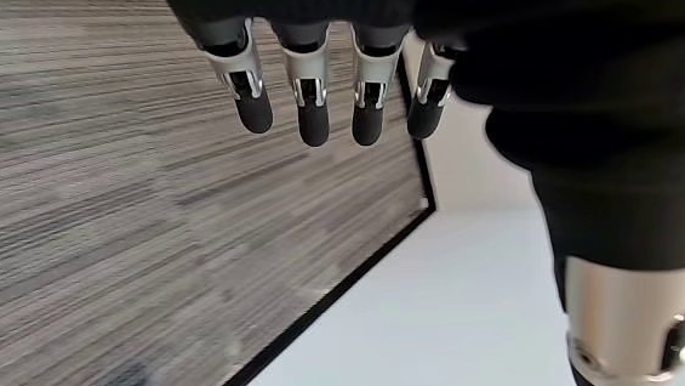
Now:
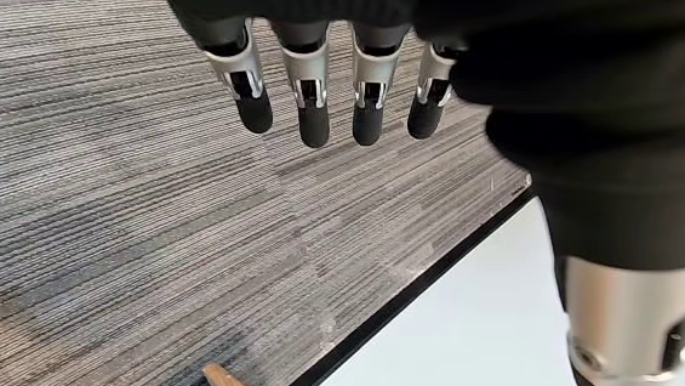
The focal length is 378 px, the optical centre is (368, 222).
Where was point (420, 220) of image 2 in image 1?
[325, 243]
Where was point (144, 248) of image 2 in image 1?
[31, 284]
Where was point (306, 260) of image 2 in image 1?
[210, 287]
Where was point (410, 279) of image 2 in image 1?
[316, 299]
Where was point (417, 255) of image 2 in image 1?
[323, 276]
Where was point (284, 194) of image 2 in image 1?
[186, 224]
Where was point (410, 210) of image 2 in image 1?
[315, 234]
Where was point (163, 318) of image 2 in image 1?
[53, 355]
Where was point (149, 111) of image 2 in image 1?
[35, 144]
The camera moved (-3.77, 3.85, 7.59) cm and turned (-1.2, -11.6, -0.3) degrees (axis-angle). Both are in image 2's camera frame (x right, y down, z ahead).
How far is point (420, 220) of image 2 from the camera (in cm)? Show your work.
Same point in image 1: (325, 243)
Lens distortion: small
Without the rotation = (325, 243) rotated by (1.2, 11.6, 0.3) degrees = (402, 235)
Parallax in x = 402 - 420 = -18 px
Pixels from centre = 402 - 368 = 34 px
Depth = (focal length * move right - pixels from centre * move ahead) / parallax = (378 * (-3.77) - 34 * 7.59) / (-18) = (-1425.06 - 258.06) / (-18) = -1683.12 / (-18) = 93.5 cm
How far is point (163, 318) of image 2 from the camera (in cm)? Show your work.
Same point in image 1: (53, 355)
Lens distortion: small
Without the rotation = (53, 355) rotated by (1.2, 11.6, 0.3) degrees = (166, 329)
Parallax in y = 329 - 318 = 11 px
Pixels from centre = 329 - 222 = 107 px
Depth = (focal length * move down - pixels from centre * move ahead) / parallax = (378 * 3.85 - 107 * 7.59) / 11 = (1455.3 - 812.13) / 11 = 643.17 / 11 = 58.5 cm
